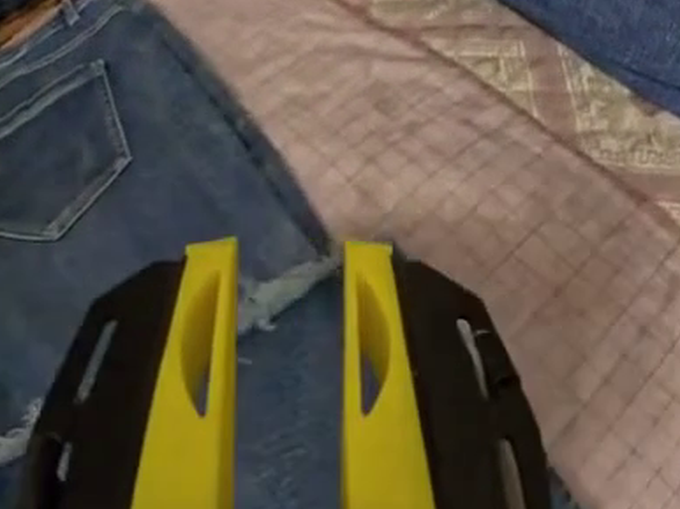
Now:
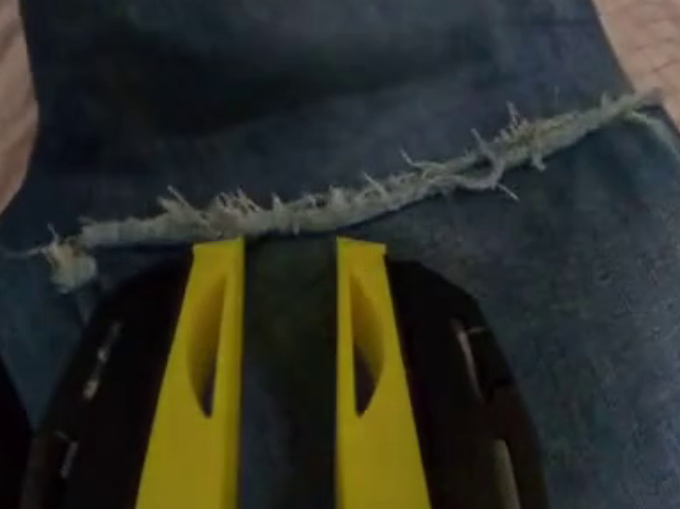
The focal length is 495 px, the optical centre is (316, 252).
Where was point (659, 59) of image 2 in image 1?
[339, 177]
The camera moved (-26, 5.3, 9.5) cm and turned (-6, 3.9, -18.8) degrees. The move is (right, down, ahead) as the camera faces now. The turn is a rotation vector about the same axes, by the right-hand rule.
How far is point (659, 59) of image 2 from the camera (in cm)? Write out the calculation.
In image 1: (339, 177)
Lens distortion: too large to triangulate
Estimated depth ≈ 32.8 cm
